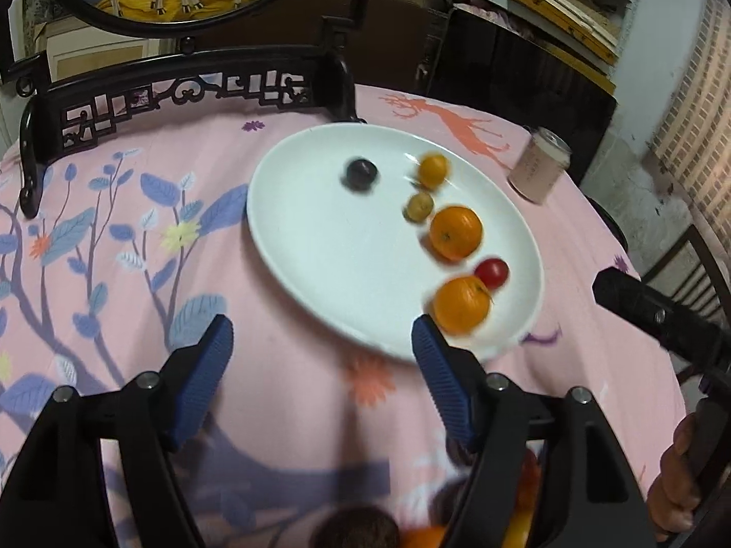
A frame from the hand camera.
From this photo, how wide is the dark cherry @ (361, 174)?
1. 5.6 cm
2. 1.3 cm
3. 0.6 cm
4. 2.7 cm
4
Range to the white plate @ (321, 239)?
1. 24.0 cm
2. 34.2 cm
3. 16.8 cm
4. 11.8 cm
1
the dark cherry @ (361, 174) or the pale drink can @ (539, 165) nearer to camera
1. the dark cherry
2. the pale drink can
1
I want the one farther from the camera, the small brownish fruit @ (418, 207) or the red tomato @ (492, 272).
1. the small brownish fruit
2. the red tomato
1
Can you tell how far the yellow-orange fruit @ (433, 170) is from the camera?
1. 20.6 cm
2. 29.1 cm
2
